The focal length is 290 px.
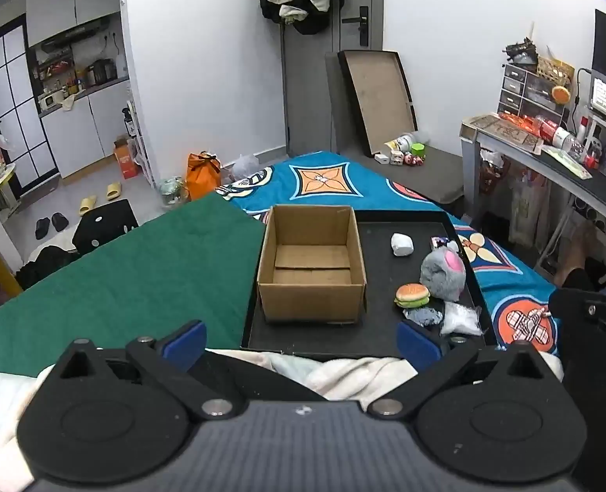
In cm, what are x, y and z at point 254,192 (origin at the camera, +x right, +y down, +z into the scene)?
(-13.2, -14.8, 78.0)

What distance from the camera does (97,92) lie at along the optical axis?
1764 millimetres

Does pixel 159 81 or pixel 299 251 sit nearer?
pixel 299 251

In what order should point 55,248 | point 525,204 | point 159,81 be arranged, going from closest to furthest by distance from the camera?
point 525,204 < point 55,248 < point 159,81

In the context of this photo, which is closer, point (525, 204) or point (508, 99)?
point (508, 99)

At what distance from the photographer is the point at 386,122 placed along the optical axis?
3.409ft

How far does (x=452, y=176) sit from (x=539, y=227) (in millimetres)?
356

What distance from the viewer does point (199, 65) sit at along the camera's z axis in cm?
131.3

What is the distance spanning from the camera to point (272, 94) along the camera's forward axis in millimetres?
1703

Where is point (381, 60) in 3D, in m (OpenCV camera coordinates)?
(0.319, -0.756, 0.980)

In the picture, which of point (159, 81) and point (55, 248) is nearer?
point (55, 248)

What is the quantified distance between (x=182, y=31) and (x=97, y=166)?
1645 millimetres

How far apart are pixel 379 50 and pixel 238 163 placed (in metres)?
0.997

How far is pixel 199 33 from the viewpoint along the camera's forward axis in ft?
3.906

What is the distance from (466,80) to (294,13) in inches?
33.05

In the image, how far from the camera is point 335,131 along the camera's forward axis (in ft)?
3.184

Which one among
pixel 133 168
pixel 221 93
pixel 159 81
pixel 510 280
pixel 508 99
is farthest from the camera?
pixel 133 168

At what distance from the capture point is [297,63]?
1513 millimetres

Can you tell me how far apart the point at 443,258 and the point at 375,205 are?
28.5 centimetres

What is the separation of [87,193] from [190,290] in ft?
6.604

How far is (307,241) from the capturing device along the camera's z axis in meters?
0.583

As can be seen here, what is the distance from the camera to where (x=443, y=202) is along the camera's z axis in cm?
75.6

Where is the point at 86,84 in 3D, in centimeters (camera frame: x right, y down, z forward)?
(-200.4, -151.6, 181.6)
